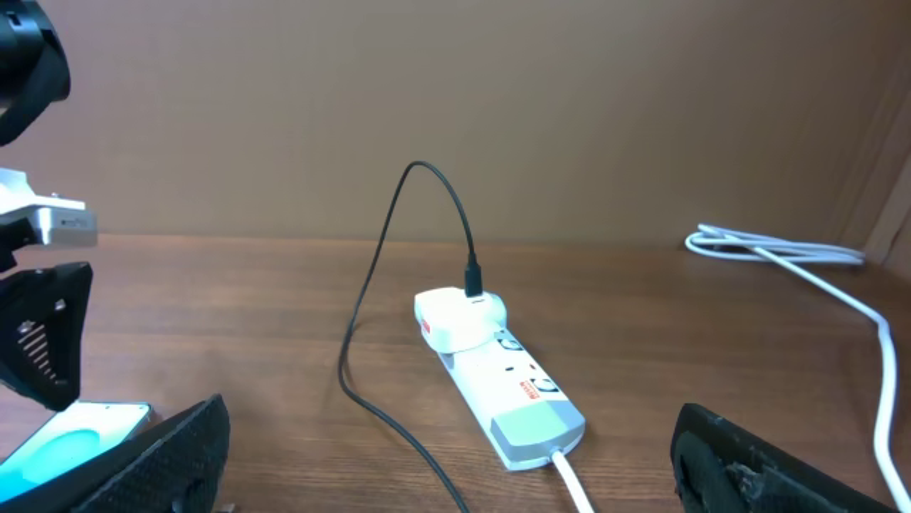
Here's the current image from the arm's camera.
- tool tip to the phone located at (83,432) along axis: 6.3 inches.
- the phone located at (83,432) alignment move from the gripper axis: Left 10.0 inches and down 6.7 inches.
